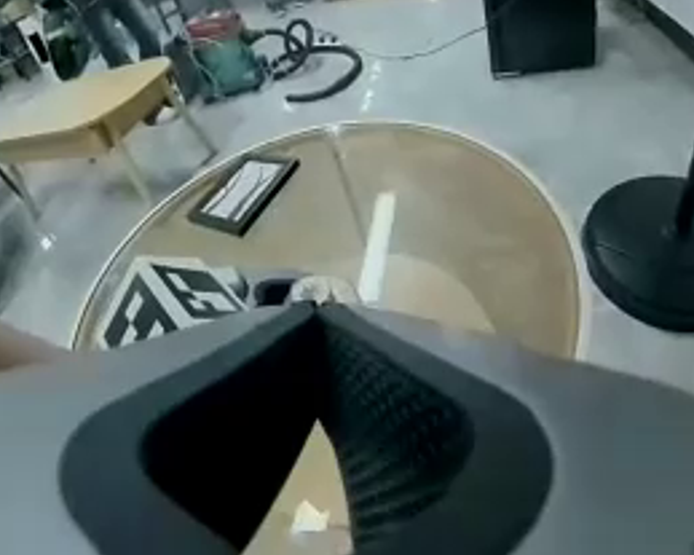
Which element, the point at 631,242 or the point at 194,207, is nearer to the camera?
the point at 194,207

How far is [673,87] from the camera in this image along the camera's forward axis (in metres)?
1.096

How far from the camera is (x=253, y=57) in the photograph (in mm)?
1883

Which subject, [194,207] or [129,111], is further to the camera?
[129,111]

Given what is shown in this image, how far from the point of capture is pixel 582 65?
51.05 inches

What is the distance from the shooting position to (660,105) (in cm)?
107.6

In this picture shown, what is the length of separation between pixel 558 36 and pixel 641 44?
1.478 ft

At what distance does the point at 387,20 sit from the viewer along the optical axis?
213.1 centimetres

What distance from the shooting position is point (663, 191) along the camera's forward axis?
88.0 centimetres

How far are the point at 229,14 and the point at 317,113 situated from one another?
79.0 centimetres

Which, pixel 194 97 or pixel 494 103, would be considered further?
pixel 194 97

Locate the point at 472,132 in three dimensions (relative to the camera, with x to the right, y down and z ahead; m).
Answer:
(0.433, -0.464, 1.280)

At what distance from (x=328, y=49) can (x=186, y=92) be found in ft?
2.786

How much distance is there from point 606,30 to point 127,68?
2.113 meters

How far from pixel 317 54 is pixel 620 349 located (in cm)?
198.3

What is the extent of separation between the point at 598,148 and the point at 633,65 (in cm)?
55.1

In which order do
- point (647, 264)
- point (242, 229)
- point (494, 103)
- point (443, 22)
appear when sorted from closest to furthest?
point (242, 229), point (647, 264), point (494, 103), point (443, 22)

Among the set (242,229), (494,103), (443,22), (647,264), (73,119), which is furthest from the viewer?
(443,22)

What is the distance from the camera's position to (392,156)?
58.1 centimetres

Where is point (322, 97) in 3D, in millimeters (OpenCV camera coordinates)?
(-107, -799, 1707)

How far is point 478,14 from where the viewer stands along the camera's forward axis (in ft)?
6.054

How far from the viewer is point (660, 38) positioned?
1.269 m

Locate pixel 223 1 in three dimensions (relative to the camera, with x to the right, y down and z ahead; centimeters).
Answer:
(-133.9, -282.9, 347.5)
